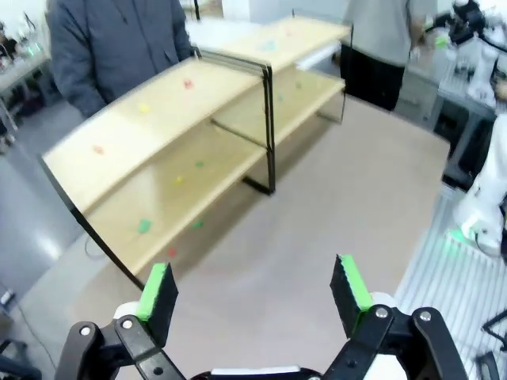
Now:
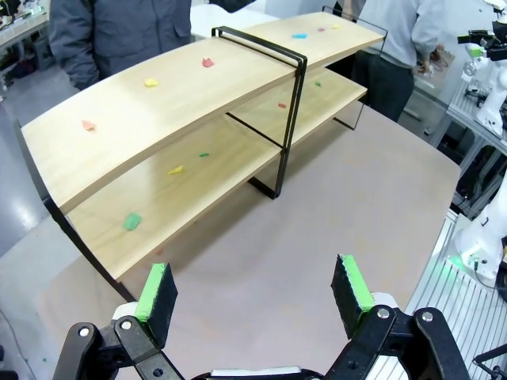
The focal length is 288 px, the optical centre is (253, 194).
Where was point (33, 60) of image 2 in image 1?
[39, 98]
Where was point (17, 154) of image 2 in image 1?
[33, 189]
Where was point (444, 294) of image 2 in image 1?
[448, 268]
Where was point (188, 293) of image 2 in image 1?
[197, 288]
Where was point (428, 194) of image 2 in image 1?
[418, 173]
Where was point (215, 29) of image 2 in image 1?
[195, 53]
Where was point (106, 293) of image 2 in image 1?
[129, 292]
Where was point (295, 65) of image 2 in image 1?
[261, 72]
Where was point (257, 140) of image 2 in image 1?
[245, 145]
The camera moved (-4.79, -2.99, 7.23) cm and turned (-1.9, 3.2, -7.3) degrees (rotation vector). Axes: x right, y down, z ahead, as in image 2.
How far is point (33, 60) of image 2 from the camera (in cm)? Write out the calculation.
Match in image 1: (39, 98)
Lens distortion: too large to triangulate
Depth by eye ≈ 249.1 cm
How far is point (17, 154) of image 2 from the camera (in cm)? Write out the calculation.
Match in image 1: (33, 189)
Lens distortion: too large to triangulate
Depth by eye ≈ 175.6 cm
